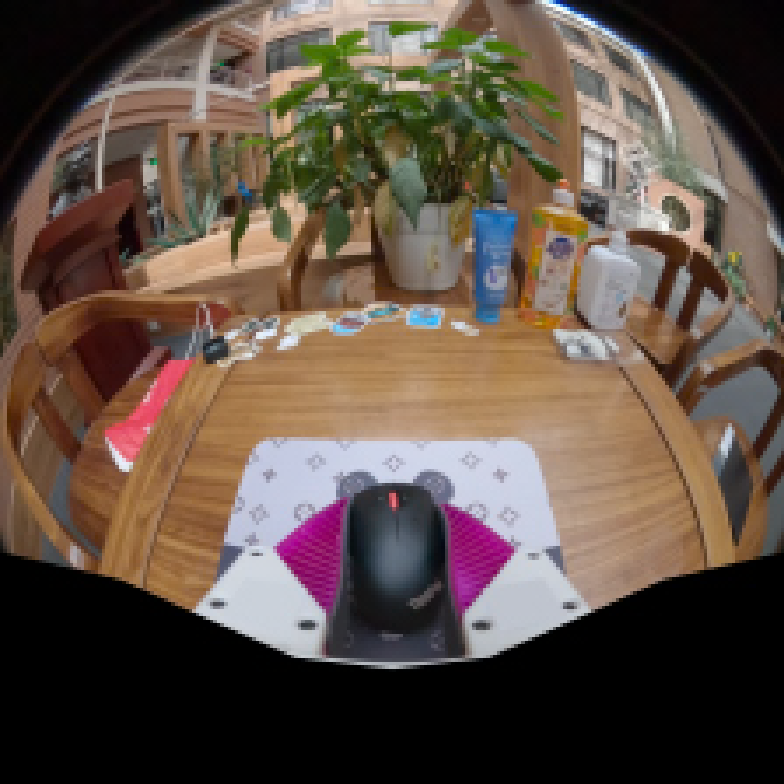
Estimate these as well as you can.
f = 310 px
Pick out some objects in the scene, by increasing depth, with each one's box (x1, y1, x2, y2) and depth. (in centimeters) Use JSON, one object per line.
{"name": "white patterned mouse pad", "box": [217, 438, 564, 578], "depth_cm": 23.7}
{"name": "orange soap bottle", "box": [518, 178, 588, 329], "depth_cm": 30.7}
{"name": "blue tube", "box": [472, 210, 518, 326], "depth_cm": 33.0}
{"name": "white pump bottle", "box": [578, 231, 640, 329], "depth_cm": 33.9}
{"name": "sticker", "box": [217, 343, 262, 371], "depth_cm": 38.8}
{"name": "sticker", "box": [329, 312, 368, 336], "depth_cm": 42.6}
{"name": "sticker", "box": [284, 312, 332, 336], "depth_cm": 43.3}
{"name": "sticker", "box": [406, 304, 444, 329], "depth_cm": 43.4}
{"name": "sticker", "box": [364, 301, 406, 322], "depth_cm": 44.4}
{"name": "wooden chair", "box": [276, 210, 326, 312], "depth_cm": 67.8}

